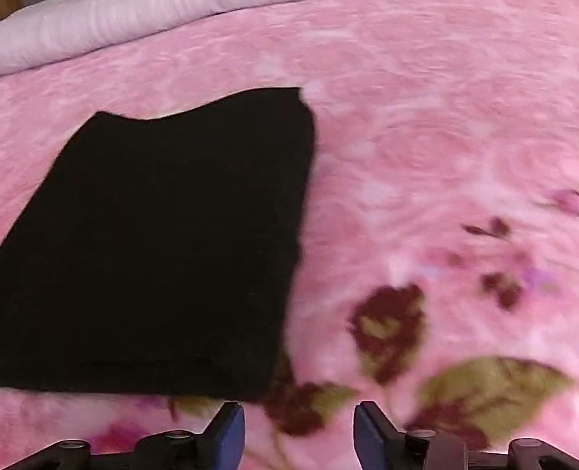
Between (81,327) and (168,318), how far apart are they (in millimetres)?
51

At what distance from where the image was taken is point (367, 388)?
0.216 meters

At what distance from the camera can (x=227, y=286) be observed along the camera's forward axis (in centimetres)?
23.1

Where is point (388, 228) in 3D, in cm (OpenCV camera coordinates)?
(6.2, -0.5, 29.9)

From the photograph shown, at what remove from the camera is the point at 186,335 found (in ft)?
0.696

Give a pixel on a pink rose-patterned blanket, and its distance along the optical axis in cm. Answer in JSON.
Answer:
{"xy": [520, 122], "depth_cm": 37.9}

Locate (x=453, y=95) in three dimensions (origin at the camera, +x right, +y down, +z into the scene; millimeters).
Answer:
(161, -142, 443)

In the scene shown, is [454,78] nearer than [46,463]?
No

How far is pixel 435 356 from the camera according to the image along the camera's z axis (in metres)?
0.220

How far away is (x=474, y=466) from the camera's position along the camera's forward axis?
0.081m

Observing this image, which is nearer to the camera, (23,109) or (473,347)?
(473,347)

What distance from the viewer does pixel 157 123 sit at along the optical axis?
0.378 metres

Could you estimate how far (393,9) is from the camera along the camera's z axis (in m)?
0.701

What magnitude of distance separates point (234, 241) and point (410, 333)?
10.4 cm

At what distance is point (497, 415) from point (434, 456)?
0.133 metres

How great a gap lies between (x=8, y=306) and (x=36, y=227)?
0.071m

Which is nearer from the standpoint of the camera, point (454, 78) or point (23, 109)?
point (454, 78)

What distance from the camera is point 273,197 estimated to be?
28.4cm
